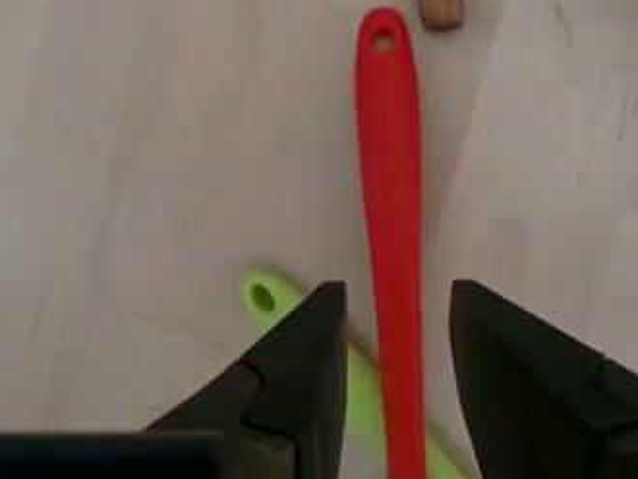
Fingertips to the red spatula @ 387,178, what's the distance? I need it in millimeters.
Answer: Approximately 69 millimeters
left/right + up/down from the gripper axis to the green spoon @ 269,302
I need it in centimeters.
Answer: Left: 3.0 centimeters, down: 3.8 centimeters
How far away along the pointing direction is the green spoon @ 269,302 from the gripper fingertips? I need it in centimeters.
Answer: Approximately 6.8 centimeters
